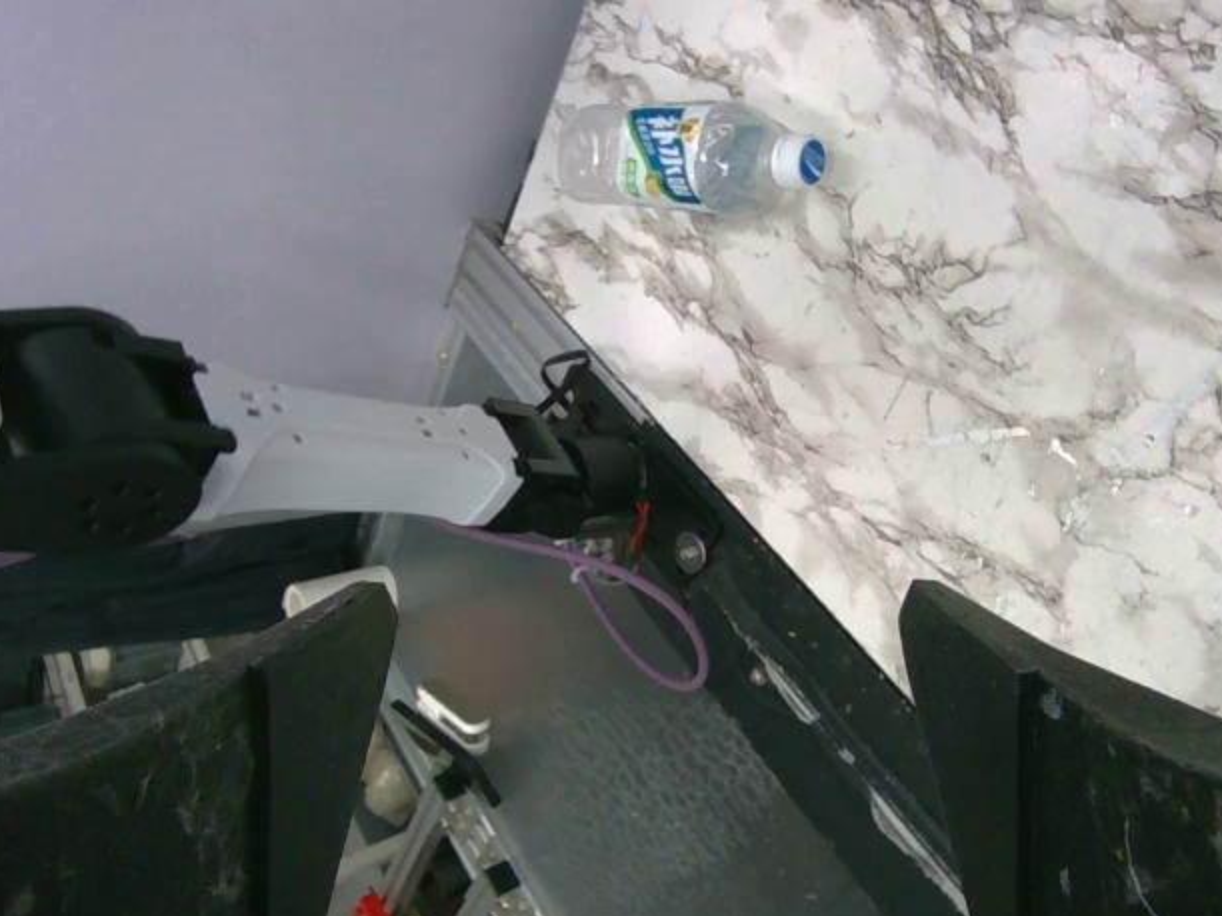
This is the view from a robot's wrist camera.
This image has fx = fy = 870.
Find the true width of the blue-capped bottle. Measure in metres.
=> Somewhere near 0.063 meters.
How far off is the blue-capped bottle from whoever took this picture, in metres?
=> 0.510 meters, roughly.
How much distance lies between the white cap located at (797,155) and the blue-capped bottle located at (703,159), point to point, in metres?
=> Estimated: 0.058 meters.
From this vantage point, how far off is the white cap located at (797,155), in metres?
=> I'd estimate 0.486 meters.
